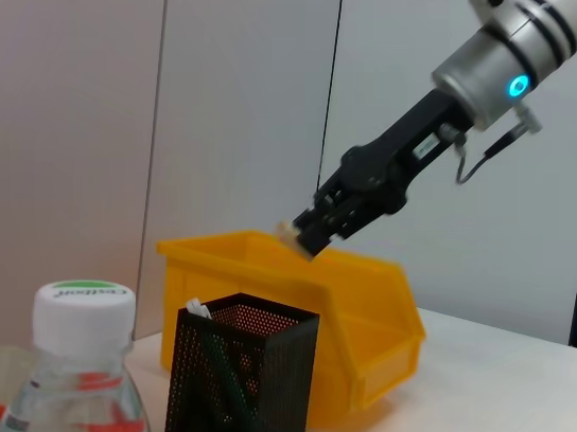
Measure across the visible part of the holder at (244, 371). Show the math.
Real size ≈ 9.6 cm
Edges: (172, 365), (310, 380)
Size in pixels = sqrt((310 - 172)^2 + (380 - 365)^2) = 139 px
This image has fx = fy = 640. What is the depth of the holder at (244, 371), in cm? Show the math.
Distance from the camera = focal length * real size / size in pixels = 640 * 9.6 / 139 = 44.2 cm
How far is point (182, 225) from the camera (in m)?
0.712
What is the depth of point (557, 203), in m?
0.912
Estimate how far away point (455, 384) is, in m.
0.662
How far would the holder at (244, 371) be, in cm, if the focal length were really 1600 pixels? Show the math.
Distance from the camera = focal length * real size / size in pixels = 1600 * 9.6 / 139 = 110.5 cm
